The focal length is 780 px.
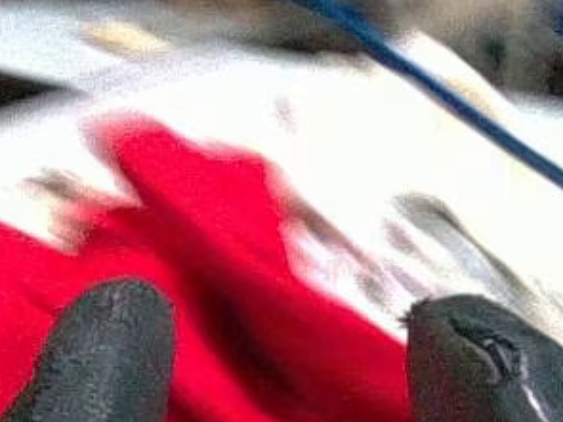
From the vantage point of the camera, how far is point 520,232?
48.6 centimetres

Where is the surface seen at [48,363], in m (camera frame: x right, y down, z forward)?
(-0.022, 0.015, 0.073)

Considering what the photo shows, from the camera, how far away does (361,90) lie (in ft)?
1.67

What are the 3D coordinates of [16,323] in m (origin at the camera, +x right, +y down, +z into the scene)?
(-0.085, 0.036, 0.242)

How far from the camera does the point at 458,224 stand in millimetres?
436

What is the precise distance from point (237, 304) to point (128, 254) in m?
0.05

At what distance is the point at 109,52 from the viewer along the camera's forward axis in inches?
39.74

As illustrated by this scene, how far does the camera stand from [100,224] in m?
0.31

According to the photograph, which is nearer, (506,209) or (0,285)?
(0,285)

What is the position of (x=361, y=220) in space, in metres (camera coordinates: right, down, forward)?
(0.039, 0.005, 0.393)

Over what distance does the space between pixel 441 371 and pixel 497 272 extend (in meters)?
0.36

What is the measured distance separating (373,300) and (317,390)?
0.384 ft

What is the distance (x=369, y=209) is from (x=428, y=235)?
1.40 inches

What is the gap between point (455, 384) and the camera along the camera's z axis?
8.3 centimetres

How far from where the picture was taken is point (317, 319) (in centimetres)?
26.7

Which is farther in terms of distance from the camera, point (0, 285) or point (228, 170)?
point (228, 170)

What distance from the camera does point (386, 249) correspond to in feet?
1.28

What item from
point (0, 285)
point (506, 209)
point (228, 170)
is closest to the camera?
point (0, 285)

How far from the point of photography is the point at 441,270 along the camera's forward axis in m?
0.40

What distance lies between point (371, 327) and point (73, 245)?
0.404ft

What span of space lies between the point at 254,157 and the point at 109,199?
3.46 inches

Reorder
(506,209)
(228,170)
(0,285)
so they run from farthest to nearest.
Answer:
(506,209) → (228,170) → (0,285)
